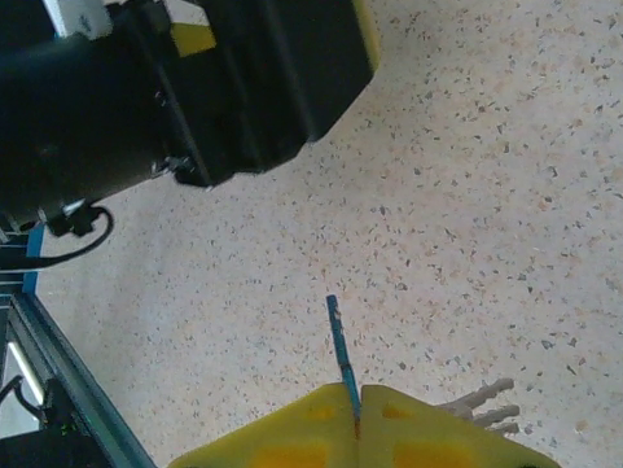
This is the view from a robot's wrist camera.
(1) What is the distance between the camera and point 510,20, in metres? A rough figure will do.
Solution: 0.20
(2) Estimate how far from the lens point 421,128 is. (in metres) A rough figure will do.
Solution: 0.23
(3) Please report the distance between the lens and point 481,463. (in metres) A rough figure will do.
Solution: 0.06
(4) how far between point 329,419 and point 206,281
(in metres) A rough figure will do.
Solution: 0.30
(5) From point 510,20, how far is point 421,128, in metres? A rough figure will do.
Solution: 0.06
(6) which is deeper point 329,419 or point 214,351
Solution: point 214,351
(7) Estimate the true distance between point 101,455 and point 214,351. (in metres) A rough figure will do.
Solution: 0.22
